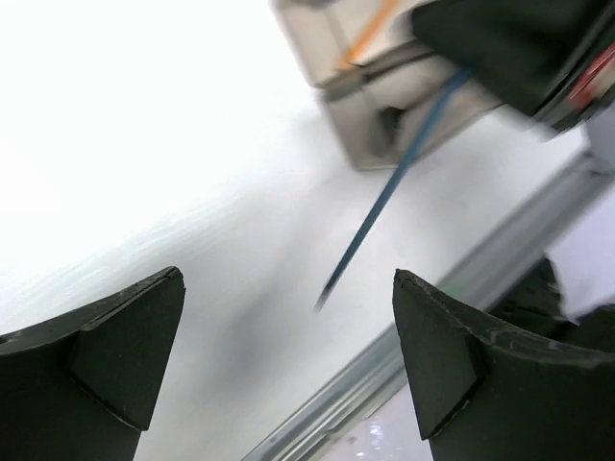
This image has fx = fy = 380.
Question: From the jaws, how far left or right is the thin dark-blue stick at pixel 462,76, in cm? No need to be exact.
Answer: About 8 cm to the right.

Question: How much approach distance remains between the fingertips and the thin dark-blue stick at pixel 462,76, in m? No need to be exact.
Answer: 0.09 m along the approach axis.

